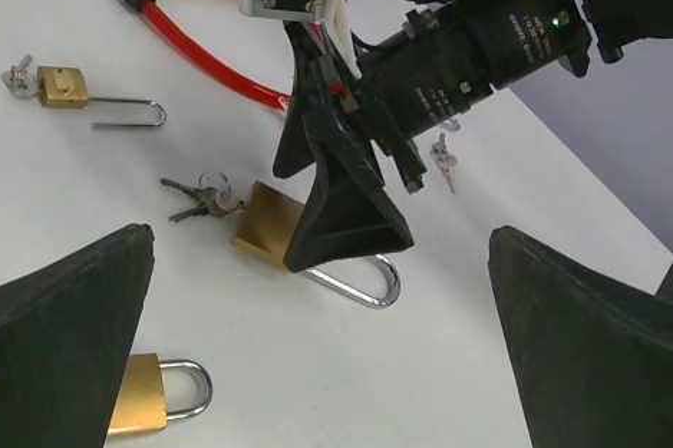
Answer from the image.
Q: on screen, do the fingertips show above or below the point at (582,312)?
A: above
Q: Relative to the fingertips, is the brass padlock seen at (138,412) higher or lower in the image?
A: lower
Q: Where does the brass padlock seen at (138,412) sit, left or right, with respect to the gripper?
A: left
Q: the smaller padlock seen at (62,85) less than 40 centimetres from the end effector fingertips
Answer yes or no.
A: yes
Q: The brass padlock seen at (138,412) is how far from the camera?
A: about 25.2 centimetres
